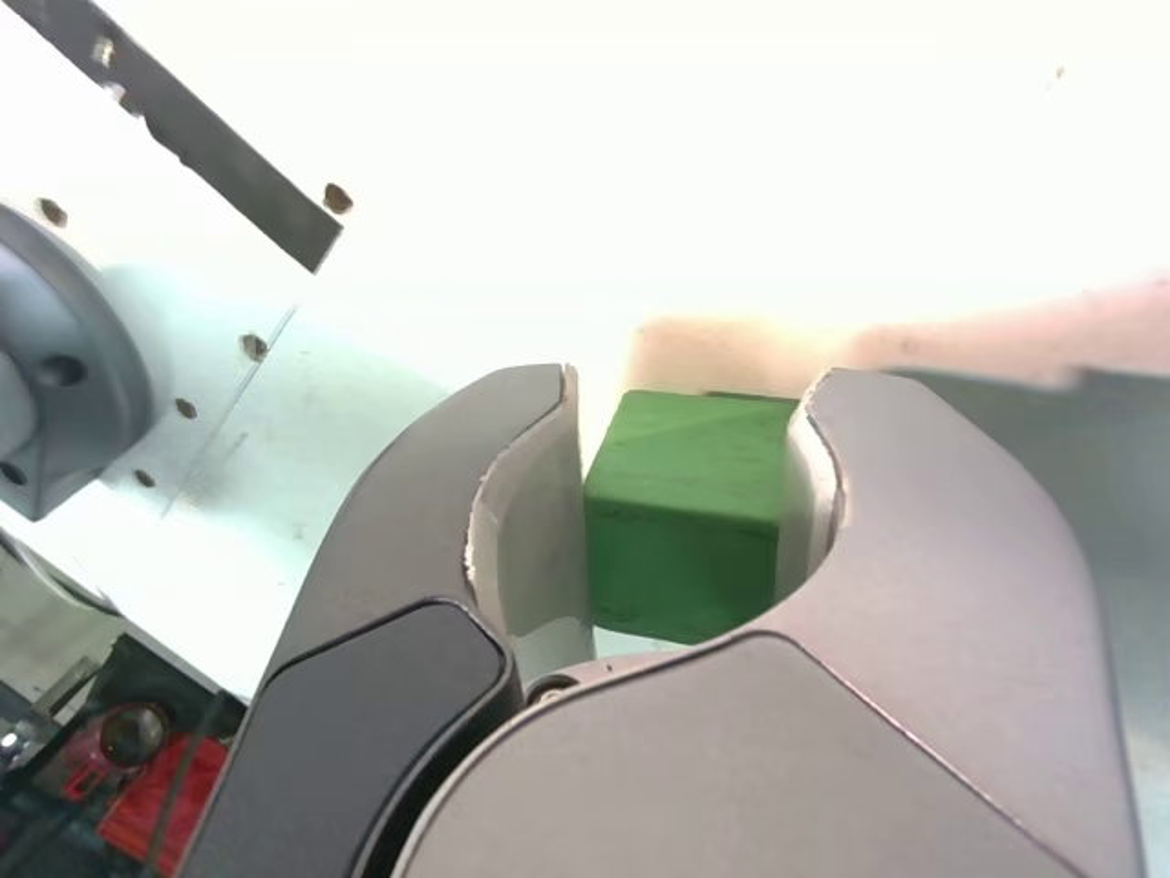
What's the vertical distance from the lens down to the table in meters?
0.146 meters
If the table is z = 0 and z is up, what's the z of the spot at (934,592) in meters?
0.094 meters
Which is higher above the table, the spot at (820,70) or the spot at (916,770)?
the spot at (916,770)
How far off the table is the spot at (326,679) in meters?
0.116 meters
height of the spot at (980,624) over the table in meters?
0.097 meters
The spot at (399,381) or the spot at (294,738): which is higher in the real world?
the spot at (294,738)
